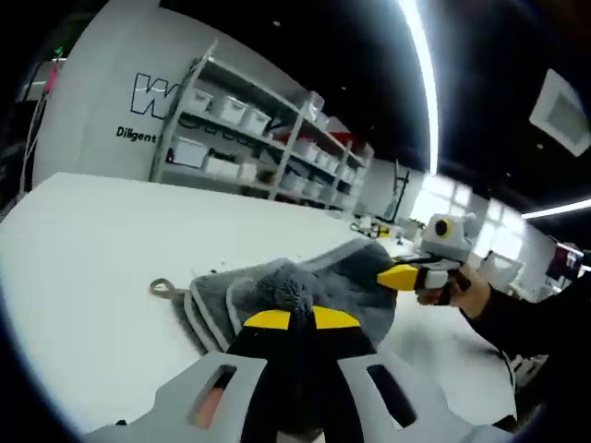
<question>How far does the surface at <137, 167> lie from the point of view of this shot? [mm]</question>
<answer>1588</answer>
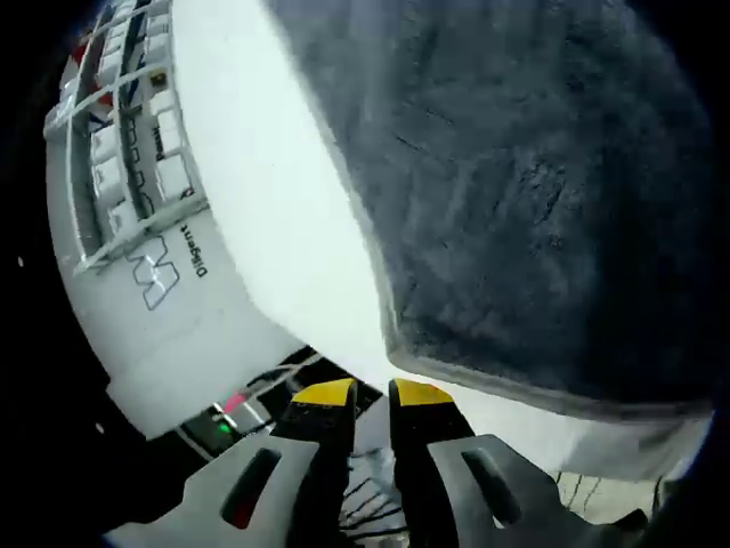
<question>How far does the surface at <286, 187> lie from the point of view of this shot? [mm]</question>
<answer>183</answer>
